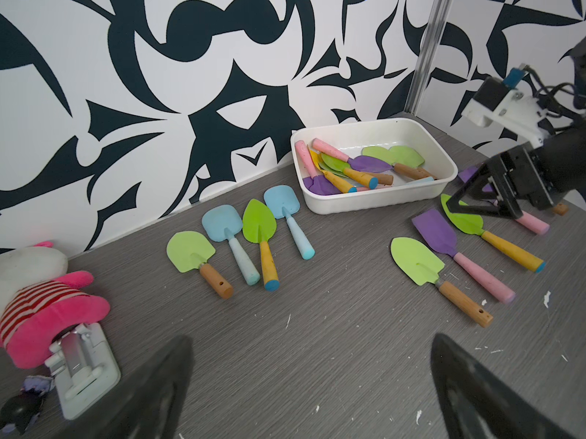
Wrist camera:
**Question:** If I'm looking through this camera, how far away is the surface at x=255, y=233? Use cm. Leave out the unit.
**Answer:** 51.4

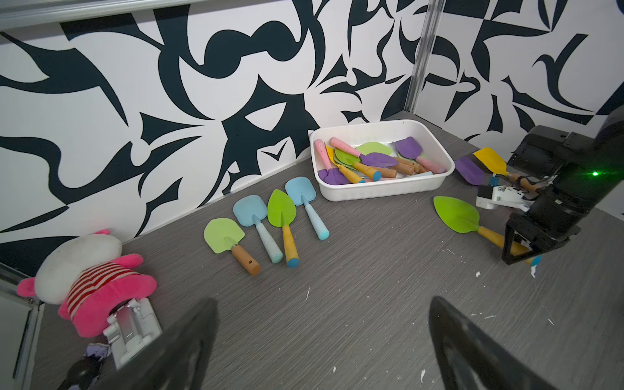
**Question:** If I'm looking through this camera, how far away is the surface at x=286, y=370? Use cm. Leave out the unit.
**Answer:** 34.2

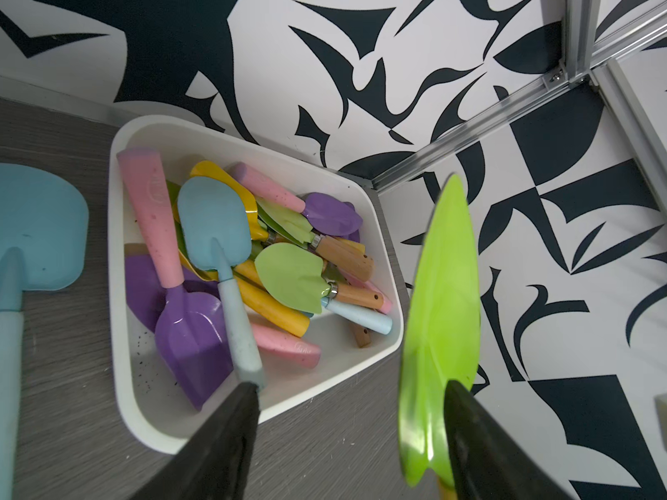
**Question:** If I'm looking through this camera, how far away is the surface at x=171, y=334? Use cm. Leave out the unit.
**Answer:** 23.6

